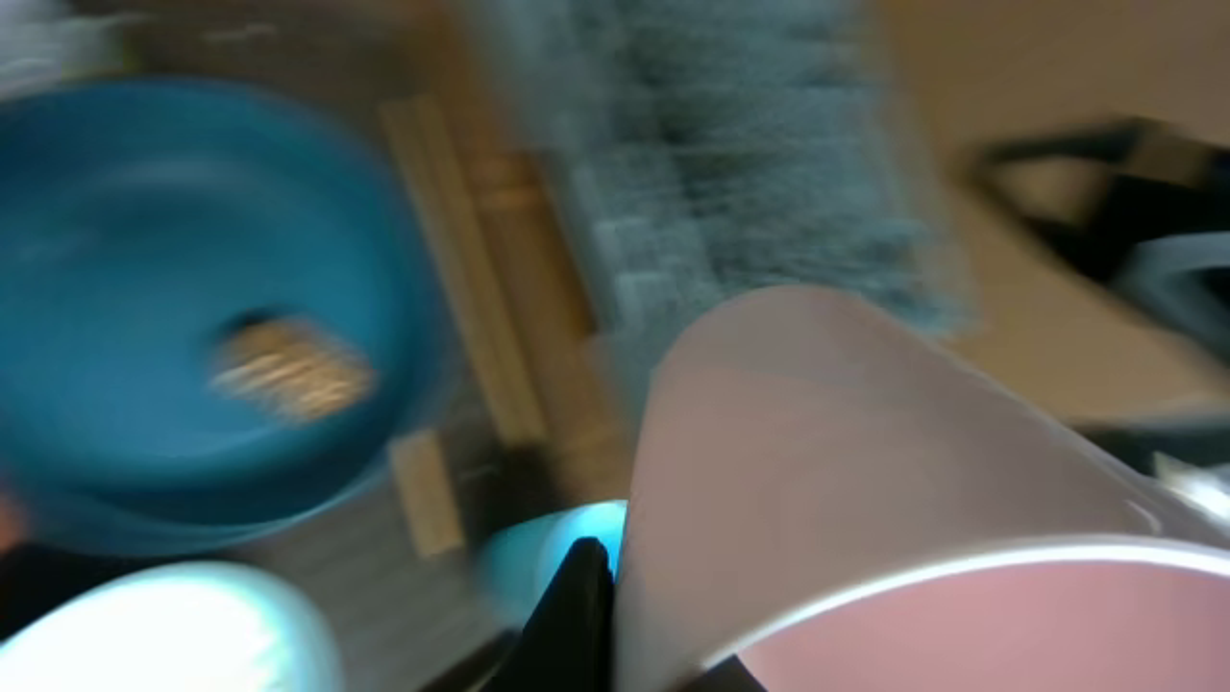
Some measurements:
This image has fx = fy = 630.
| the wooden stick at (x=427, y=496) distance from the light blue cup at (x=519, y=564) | 7.2 cm |
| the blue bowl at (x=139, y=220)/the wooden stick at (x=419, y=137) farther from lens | the wooden stick |
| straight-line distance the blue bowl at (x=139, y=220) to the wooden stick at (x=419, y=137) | 17.5 cm |
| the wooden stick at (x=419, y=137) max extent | 24.3 cm |
